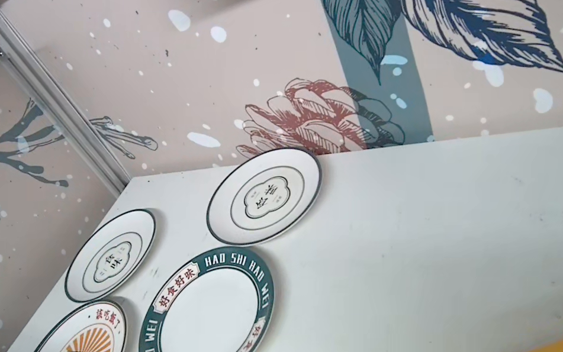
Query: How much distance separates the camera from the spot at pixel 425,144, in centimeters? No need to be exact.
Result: Approximately 53 centimeters.
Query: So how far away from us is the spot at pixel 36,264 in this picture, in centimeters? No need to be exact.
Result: Maybe 70 centimeters.
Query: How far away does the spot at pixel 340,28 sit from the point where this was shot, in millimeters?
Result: Roughly 501 millimeters.
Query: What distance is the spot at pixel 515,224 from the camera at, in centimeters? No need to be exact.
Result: Looks like 41 centimeters.
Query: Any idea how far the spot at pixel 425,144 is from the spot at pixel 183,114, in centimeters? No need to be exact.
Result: It's about 38 centimeters.
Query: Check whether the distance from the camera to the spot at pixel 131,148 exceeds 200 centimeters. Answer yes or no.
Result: No
